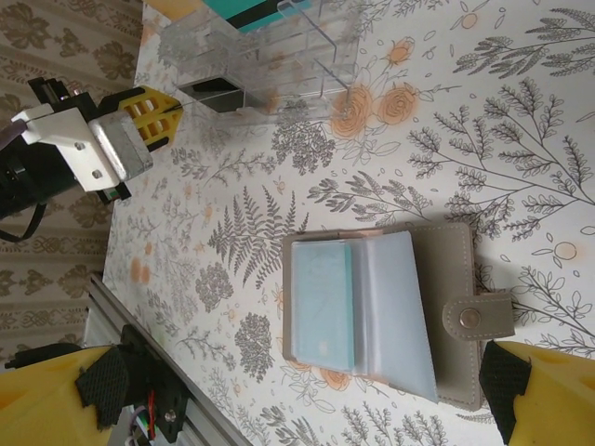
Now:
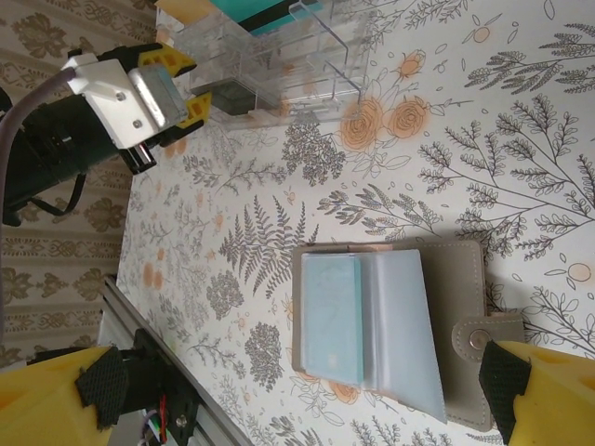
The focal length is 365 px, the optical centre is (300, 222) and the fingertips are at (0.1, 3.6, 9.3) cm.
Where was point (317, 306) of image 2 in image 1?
[308, 294]
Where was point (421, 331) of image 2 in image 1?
[413, 314]
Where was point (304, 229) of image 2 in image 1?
[294, 218]
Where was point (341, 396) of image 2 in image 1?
[332, 383]
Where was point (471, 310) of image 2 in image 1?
[461, 291]
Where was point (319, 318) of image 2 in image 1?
[309, 306]
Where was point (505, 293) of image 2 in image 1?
[493, 274]
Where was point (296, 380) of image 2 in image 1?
[286, 369]
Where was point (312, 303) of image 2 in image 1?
[303, 291]
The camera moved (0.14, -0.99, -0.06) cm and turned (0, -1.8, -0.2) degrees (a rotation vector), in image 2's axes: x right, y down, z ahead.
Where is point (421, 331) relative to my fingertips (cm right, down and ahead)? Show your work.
Match in image 1: (413, 314)
Lens distortion: small
Corrected for the turn = (413, 314) rotated by (0, 1.8, 0.2) degrees = (425, 315)
Disparity in y = 315 - 331 = -16 px
Pixels from centre = 315 - 222 = 93 px
Depth = (focal length × move down - pixels from centre × move ahead) / disparity = (365 × (-0.99) - 93 × (-0.06)) / (-16) = (-361.35 - (-5.58)) / (-16) = -355.77 / (-16) = 22.2 cm
Right of the camera = (x - centre x) × depth / focal length = (421 - 300) × 22.2 / 365 = 7.4 cm
Down from the camera = (y - centre y) × depth / focal length = (331 - 222) × 22.2 / 365 = 6.6 cm
Offset = (right, down, depth) - fingertips = (7.4, 6.6, 22.2) - (0.1, 3.6, 9.3) = (7.3, 3.0, 12.9) cm
If I closed now, would that point be between the fingertips? no
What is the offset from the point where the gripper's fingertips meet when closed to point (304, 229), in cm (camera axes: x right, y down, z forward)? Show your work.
Match in image 1: (294, 218)
Lens distortion: small
Corrected for the turn = (294, 218) rotated by (0, 1.8, 0.2) degrees = (305, 218)
Disparity in y = 218 - 229 = -11 px
Pixels from centre = 218 - 222 = -4 px
Depth = (focal length × move down - pixels from centre × move ahead) / disparity = (365 × (-0.99) - (-4) × (-0.06)) / (-11) = (-361.35 - 0.24) / (-11) = -361.59 / (-11) = 32.9 cm
Right of the camera = (x - centre x) × depth / focal length = (304 - 300) × 32.9 / 365 = 0.4 cm
Down from the camera = (y - centre y) × depth / focal length = (229 - 222) × 32.9 / 365 = 0.6 cm
Offset = (right, down, depth) - fingertips = (0.4, 0.6, 32.9) - (0.1, 3.6, 9.3) = (0.3, -3.0, 23.6) cm
If I closed now, would that point be between the fingertips? no
